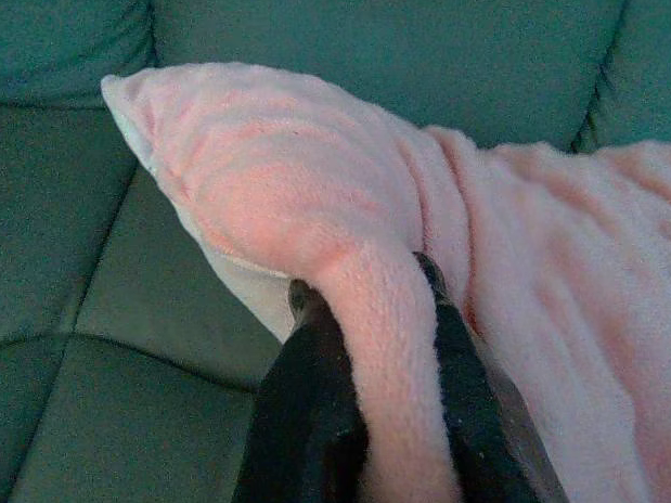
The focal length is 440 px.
**Estimate depth: pixel 388,143.**
0.123m

**Estimate depth: pixel 333,319.**
0.065m

**Estimate depth: pixel 345,157.**
0.096m

